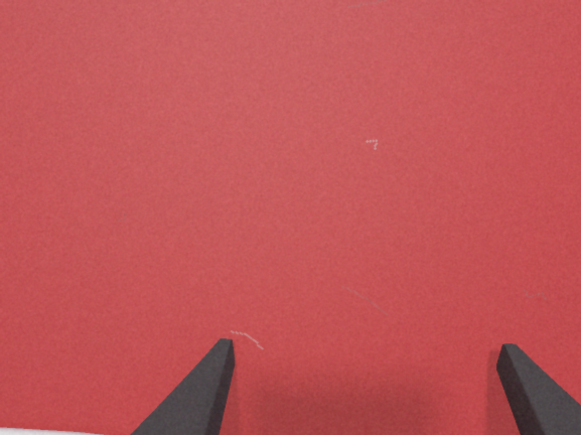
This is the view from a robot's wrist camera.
> Does the spot at pixel column 575, row 332 lie left or right of the jaws?
My answer: right.
> What's the spacing between the jaw tips and the spot at pixel column 290, row 59?
Around 0.076 m to the spot at pixel column 290, row 59.
> How much approach distance remains between the fingertips and the spot at pixel column 575, row 332?
The spot at pixel column 575, row 332: 0.012 m.
